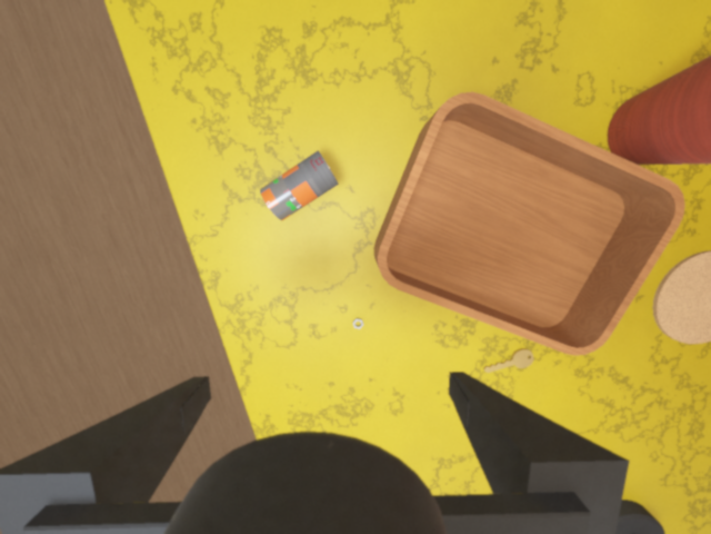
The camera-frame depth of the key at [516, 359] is 11.9 inches.
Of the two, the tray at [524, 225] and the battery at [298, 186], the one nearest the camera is the battery.
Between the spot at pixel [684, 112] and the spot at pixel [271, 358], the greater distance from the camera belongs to the spot at pixel [271, 358].
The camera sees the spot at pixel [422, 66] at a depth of 9.7 inches.
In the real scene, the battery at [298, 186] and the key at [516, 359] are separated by 11.1 inches, point to point.
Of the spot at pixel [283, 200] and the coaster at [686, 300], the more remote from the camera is the coaster at [686, 300].
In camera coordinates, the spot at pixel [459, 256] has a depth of 11.0 inches.
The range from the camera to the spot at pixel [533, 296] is 11.3 inches.
